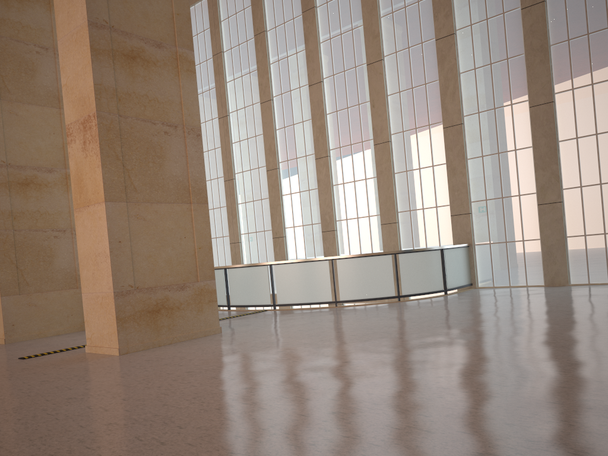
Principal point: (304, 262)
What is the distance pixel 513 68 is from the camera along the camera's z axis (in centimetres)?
1921

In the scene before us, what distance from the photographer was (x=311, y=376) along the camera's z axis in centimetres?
822

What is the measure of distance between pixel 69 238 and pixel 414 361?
13.8 metres

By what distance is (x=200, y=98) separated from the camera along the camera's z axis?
30.5 meters

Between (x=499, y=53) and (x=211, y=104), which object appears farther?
(x=211, y=104)

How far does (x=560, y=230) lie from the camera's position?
18.4 m

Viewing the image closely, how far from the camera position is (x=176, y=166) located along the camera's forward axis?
13558mm

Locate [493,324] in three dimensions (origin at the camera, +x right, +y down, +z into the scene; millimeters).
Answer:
(4165, 1366, 11573)

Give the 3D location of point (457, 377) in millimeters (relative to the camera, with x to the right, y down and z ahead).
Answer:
(2134, 1605, 7304)

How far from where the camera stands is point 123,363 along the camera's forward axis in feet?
35.7

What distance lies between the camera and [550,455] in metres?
4.48

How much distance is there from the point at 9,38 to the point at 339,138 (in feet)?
44.1

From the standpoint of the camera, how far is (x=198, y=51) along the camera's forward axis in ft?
99.3

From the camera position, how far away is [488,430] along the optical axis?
5.20 metres

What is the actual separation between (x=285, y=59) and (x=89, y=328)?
18.3m

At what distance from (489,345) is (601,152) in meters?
11.8

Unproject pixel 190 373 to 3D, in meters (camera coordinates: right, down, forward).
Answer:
(-2.00, 1.96, 9.29)

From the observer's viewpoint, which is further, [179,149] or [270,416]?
[179,149]

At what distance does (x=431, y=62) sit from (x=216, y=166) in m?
13.6

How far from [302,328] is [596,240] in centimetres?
1105

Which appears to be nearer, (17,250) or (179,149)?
(179,149)

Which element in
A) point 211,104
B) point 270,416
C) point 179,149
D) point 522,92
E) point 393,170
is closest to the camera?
point 270,416

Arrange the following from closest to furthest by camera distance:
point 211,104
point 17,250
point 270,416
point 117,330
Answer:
point 270,416
point 117,330
point 17,250
point 211,104
